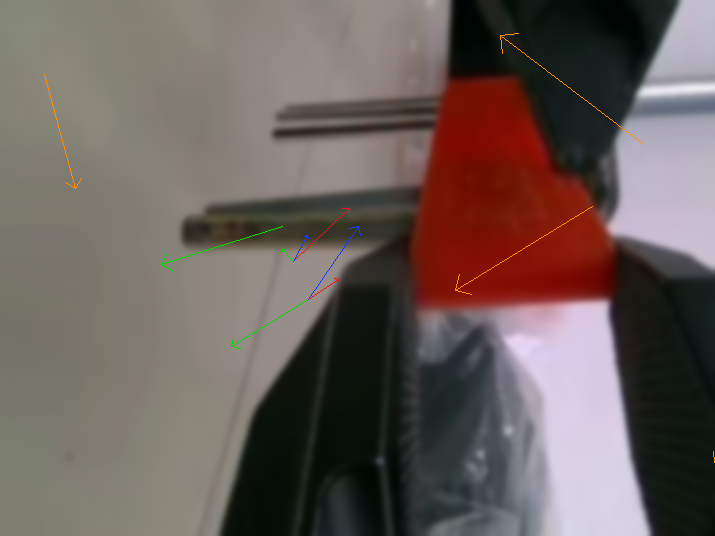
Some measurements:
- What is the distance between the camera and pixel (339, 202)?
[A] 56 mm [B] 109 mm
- B
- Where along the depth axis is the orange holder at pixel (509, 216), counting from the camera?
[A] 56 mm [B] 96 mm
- B
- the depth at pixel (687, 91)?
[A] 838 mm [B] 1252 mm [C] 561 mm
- A
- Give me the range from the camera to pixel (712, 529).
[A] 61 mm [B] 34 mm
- A
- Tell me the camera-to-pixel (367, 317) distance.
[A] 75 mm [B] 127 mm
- A
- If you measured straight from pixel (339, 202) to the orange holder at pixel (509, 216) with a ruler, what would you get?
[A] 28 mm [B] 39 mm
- A
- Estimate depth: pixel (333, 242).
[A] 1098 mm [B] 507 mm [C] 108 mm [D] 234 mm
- C
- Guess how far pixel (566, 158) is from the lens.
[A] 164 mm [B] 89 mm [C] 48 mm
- B
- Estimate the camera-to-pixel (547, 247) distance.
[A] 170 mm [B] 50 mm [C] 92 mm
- C
